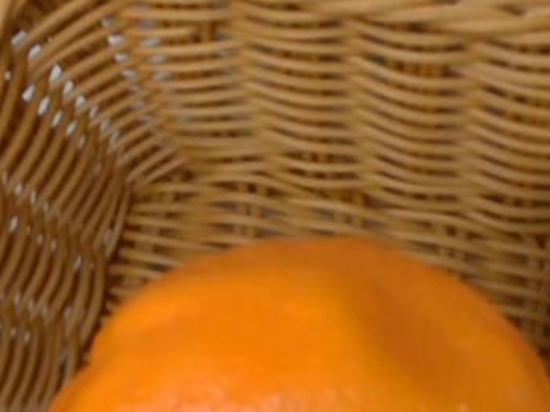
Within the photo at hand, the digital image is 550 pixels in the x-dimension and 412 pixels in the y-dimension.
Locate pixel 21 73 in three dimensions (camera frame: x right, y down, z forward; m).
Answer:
(-0.053, -0.028, 0.206)

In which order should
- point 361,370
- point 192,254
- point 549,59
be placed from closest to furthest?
point 361,370 → point 549,59 → point 192,254

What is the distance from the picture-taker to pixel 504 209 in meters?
0.23

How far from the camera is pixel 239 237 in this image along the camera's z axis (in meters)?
0.24

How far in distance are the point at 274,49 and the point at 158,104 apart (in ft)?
0.11

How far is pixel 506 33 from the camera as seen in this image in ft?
0.63

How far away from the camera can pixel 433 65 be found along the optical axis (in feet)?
0.67

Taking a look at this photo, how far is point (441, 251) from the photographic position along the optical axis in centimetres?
23.5

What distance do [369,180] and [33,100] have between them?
80 millimetres

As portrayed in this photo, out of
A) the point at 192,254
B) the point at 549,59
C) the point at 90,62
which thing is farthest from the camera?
the point at 192,254

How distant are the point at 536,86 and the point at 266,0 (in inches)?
2.31

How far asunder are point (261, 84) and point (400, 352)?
0.13 meters

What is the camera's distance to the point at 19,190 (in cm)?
21.2

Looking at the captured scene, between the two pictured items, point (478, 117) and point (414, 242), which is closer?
point (478, 117)

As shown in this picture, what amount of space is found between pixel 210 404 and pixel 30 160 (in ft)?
0.43

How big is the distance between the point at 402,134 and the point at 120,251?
0.251 feet

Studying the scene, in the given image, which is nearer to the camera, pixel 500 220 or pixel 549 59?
pixel 549 59

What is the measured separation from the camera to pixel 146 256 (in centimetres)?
24.2

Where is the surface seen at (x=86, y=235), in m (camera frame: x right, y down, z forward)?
(-0.046, 0.007, 0.233)

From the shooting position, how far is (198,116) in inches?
9.14

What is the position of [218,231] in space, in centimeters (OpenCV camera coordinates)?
(-1.4, 0.6, 24.3)

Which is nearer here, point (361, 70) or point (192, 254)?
point (361, 70)

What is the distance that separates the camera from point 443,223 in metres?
0.24
